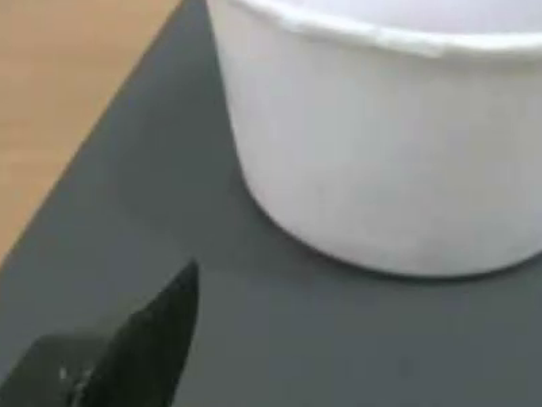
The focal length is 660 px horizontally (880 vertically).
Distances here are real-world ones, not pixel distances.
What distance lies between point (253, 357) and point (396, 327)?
59mm

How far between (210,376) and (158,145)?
0.15 metres

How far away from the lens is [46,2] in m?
0.56

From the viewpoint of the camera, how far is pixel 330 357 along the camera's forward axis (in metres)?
0.26

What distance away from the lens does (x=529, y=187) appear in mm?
263

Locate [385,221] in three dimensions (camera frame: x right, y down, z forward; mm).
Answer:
(48, 5, 272)

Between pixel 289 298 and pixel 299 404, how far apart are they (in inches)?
1.95

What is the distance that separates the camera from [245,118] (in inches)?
11.99

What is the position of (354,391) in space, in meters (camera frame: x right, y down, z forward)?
(0.032, 0.053, 0.247)

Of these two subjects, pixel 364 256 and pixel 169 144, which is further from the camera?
pixel 169 144

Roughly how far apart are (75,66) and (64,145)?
89 mm

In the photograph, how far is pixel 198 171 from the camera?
364 millimetres

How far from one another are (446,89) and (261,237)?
116 millimetres

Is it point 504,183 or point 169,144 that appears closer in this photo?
point 504,183

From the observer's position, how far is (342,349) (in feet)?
0.86

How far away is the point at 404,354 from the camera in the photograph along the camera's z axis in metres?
0.26

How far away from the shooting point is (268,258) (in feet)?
1.01

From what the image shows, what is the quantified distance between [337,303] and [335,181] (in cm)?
4.0

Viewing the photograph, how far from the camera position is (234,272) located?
30.2 cm

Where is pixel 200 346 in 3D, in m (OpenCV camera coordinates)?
(-0.027, 0.043, 0.270)
